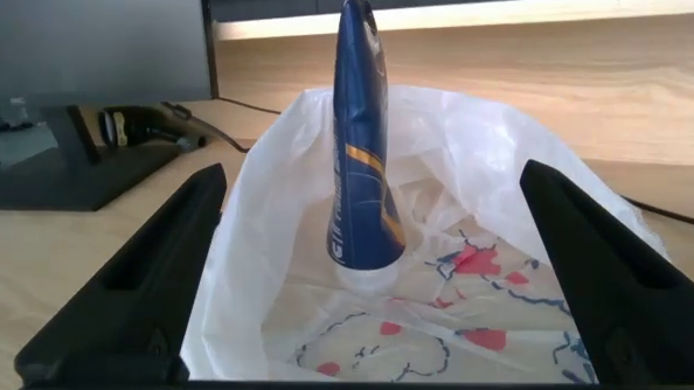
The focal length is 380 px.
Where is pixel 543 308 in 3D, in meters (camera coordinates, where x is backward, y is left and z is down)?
(-0.251, -0.130, 0.075)

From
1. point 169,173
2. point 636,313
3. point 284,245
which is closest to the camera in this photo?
point 636,313

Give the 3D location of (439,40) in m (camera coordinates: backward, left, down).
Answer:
(-0.428, -0.105, -0.175)

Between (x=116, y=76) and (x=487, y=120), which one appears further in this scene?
(x=116, y=76)

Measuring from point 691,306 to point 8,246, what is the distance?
509mm

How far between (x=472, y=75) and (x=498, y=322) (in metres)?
0.299

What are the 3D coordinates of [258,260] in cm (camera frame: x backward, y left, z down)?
(-22.3, 5.2, 3.9)

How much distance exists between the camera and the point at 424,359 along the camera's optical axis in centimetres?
22.2

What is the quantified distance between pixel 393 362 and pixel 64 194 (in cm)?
44.9

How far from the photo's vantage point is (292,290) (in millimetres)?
266

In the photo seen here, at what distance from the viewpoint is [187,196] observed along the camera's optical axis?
0.099m

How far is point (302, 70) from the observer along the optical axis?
1.642 ft

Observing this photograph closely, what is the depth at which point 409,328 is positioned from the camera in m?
0.243

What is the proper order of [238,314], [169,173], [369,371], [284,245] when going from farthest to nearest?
[169,173]
[284,245]
[369,371]
[238,314]

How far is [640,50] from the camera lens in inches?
14.78

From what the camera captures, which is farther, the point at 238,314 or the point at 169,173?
the point at 169,173

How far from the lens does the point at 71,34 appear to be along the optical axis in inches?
17.10

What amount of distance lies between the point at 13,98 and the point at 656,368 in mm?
649

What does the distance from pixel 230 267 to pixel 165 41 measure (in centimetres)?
32.3

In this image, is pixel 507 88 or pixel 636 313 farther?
pixel 507 88

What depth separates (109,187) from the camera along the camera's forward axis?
45.8cm

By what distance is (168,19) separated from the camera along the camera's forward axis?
1.314 feet

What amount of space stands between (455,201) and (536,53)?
211 millimetres
